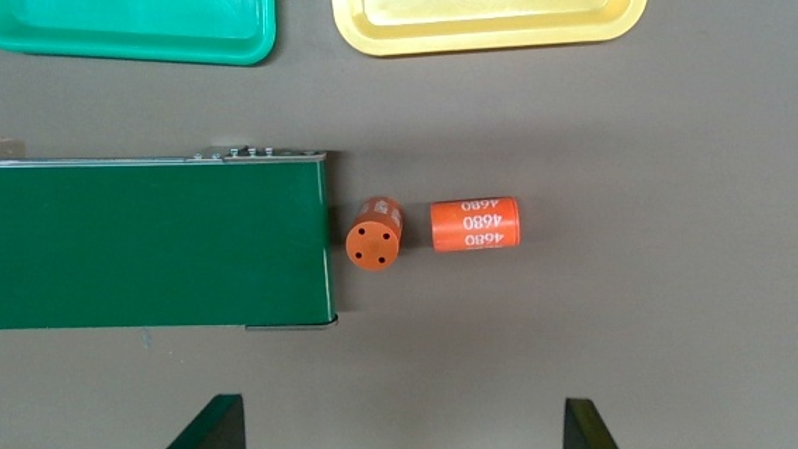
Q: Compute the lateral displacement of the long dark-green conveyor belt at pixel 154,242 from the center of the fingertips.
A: 23.7 centimeters to the left.
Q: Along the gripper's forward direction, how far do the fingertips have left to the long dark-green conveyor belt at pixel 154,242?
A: 30.7 centimeters.
